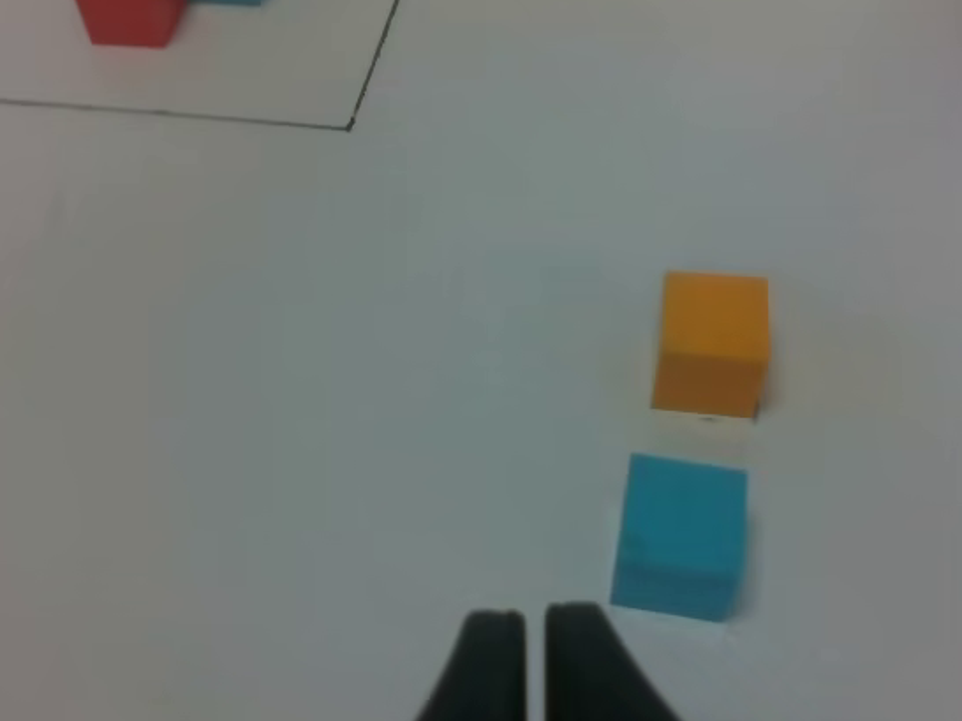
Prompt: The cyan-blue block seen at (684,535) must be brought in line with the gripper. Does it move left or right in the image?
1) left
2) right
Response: 1) left

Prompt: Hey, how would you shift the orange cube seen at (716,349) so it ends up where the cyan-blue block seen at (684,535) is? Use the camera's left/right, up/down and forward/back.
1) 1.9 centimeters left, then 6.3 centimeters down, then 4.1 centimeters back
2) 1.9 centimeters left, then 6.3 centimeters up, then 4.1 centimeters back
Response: 1) 1.9 centimeters left, then 6.3 centimeters down, then 4.1 centimeters back

